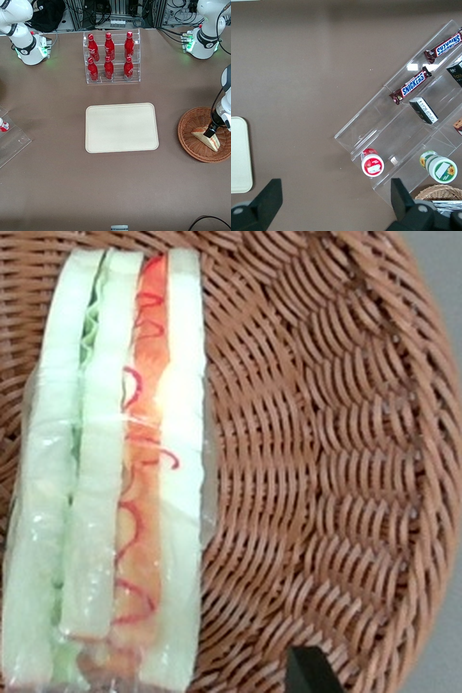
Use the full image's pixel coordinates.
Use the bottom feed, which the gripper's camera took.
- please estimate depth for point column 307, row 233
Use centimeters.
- I'd estimate 23.5 cm.
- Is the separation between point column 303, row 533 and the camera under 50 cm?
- Yes
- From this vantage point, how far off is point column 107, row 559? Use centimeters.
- 16.7 cm.
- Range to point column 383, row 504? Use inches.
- Point column 383, row 504 sits about 10.3 in away.
